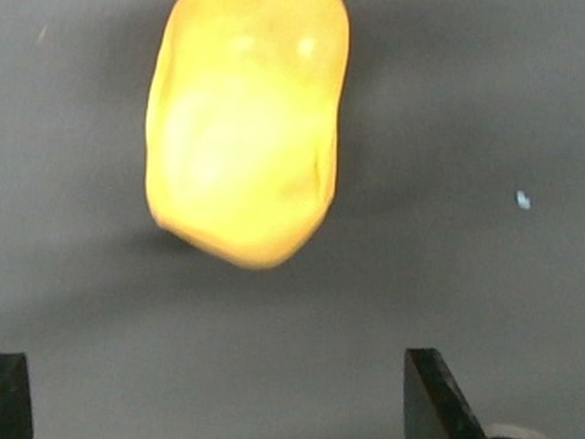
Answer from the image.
In the wrist-mounted camera's picture, how far above or below the tool's aim does the potato located at 245,110 appear, in inches? Format: JSON Count up as positive.
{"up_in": 2.7}

What side-to-side motion aligns the claw with the potato located at 245,110, in inches? Format: JSON Count left as positive.
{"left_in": -0.2}

Tell me how far into the scene the potato located at 245,110 sits, measured from the camera. I need it in inches. Format: JSON
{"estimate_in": 7.3}

